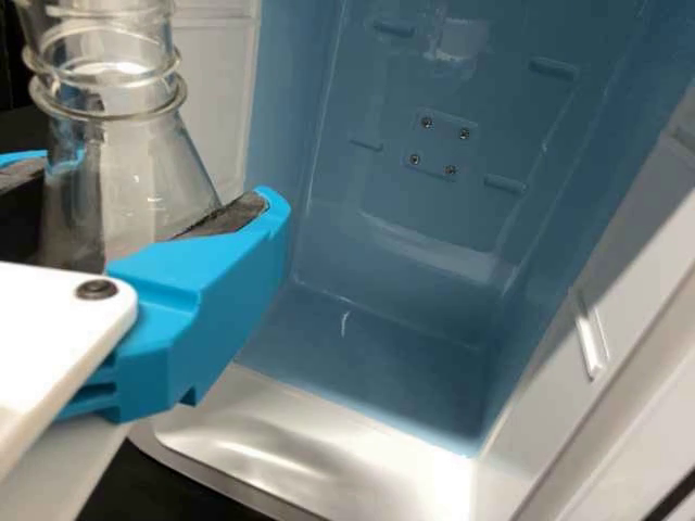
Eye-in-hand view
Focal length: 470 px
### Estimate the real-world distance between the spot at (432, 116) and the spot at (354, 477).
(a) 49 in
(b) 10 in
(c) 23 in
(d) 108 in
(b)

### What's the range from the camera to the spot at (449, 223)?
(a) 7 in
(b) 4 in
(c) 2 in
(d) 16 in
(d)

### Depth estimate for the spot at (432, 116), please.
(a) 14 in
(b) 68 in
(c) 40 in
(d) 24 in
(a)

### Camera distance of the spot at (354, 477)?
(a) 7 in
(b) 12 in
(b)

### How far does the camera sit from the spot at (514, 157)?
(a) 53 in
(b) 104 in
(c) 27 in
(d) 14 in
(d)

